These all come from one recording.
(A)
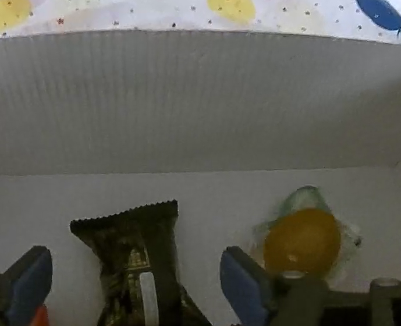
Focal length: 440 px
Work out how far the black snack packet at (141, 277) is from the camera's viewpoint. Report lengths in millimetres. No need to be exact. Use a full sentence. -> From the lens, the black snack packet at (141, 277) is about 188 mm away.
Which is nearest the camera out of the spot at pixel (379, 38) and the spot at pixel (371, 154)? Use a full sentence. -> Out of the spot at pixel (379, 38) and the spot at pixel (371, 154), closest to the camera is the spot at pixel (371, 154).
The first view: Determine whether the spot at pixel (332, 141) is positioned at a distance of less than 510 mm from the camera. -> Yep
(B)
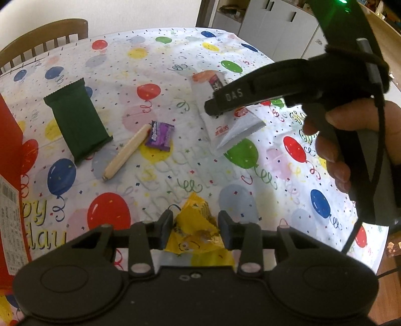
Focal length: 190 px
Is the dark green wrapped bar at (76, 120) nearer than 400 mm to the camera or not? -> Yep
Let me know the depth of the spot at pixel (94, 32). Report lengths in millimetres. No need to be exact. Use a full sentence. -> From the look of it, the spot at pixel (94, 32) is 701 mm from the camera.
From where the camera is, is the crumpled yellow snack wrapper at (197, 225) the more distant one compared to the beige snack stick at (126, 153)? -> Nope
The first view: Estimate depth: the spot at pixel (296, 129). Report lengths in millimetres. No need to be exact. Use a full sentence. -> The camera sees the spot at pixel (296, 129) at a depth of 218 mm.
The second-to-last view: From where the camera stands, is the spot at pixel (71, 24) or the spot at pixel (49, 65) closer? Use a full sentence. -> Checking the spot at pixel (71, 24) against the spot at pixel (49, 65), the one with less depth is the spot at pixel (49, 65).
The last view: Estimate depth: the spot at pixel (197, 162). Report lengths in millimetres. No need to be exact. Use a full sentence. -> The range from the camera to the spot at pixel (197, 162) is 202 mm.
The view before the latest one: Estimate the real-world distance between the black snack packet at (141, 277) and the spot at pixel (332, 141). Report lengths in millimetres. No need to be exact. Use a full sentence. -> The 3D distance between the black snack packet at (141, 277) and the spot at pixel (332, 141) comes to 123 mm.
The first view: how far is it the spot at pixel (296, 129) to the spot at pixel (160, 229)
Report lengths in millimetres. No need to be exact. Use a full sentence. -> Going straight from the spot at pixel (296, 129) to the spot at pixel (160, 229) covers 84 mm.
